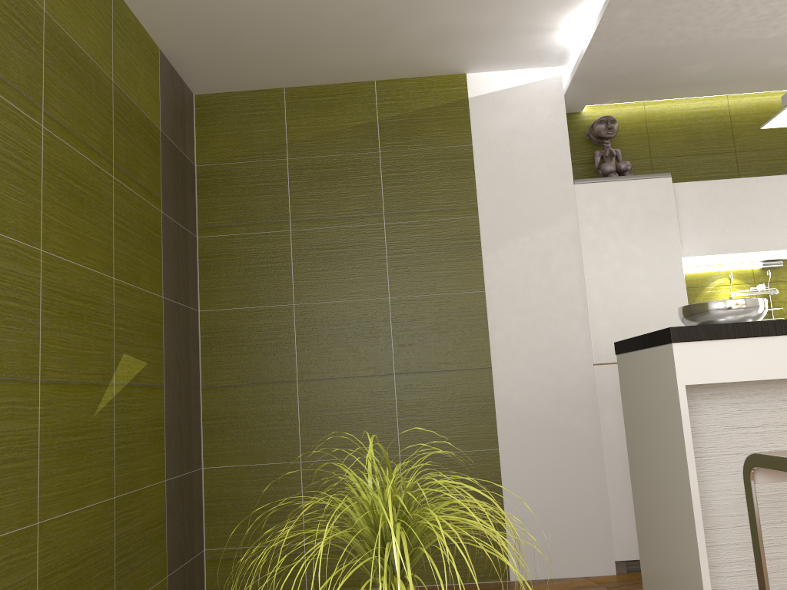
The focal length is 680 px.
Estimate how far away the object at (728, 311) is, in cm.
261.8
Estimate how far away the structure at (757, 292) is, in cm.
403.7
